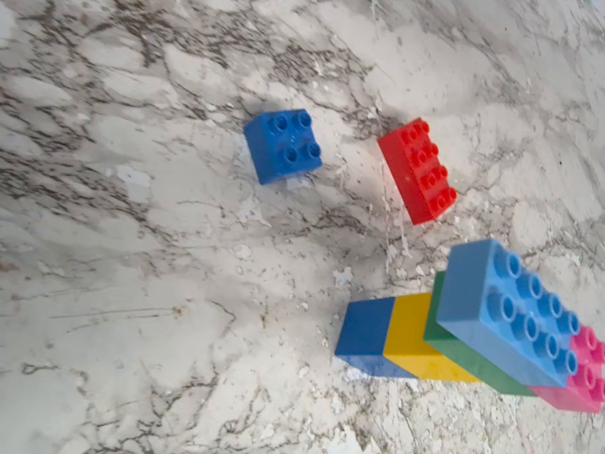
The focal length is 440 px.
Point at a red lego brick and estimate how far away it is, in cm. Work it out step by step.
Location: (411, 154)
Opposite edges: (400, 128), (438, 217)
Span in the image = sqrt((438 - 400)**2 + (217 - 128)**2) = 97 px
Actual span ~ 6.3 cm
Depth = focal length * actual span / span in the image = 440 * 6.3 / 97 = 28.6 cm
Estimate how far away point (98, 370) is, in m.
0.18
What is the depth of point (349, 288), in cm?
27.1
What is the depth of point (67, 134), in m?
0.19
